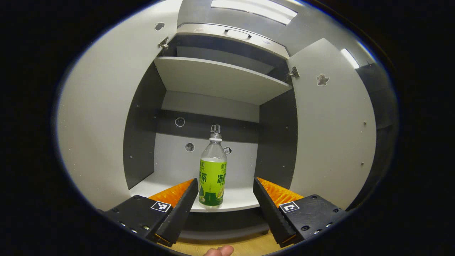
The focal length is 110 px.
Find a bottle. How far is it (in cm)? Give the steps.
Pixel: (212, 176)
Edges: (199, 164), (226, 166)
Size in the image = √((226 − 199)² + (166 − 164)²) = 27 px
Physical size ≈ 5.5 cm
Distance = focal length × physical size / size in the image = 110 × 5.5 / 27 = 22.4 cm
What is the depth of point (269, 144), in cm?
45.0
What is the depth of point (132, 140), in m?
0.21
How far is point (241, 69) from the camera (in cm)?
29.8
